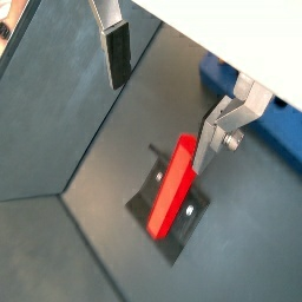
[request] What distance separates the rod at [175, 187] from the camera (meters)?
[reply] The rod at [175, 187] sits about 0.273 m away.
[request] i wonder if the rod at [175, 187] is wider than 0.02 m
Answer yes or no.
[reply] yes
